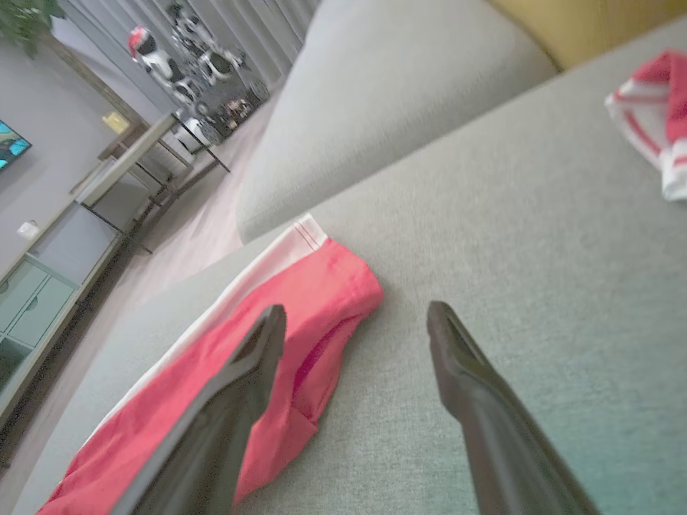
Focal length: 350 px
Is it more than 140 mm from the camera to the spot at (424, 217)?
Yes
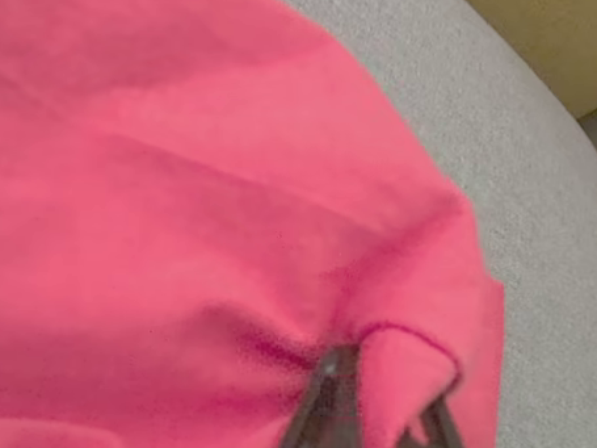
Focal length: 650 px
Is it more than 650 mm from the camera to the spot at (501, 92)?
No
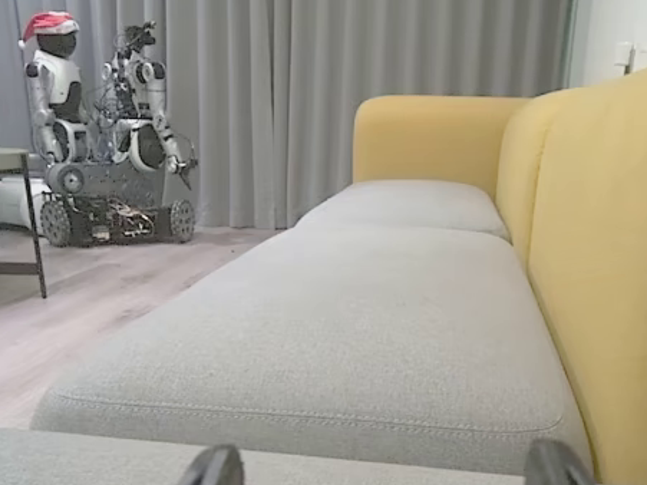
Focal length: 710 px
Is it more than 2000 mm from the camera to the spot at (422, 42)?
Yes
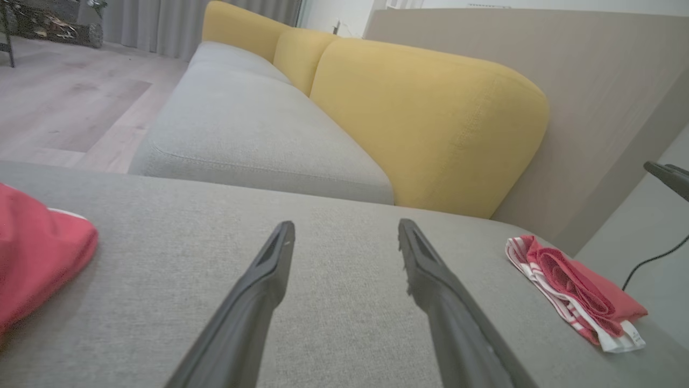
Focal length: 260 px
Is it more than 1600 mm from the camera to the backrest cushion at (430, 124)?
No
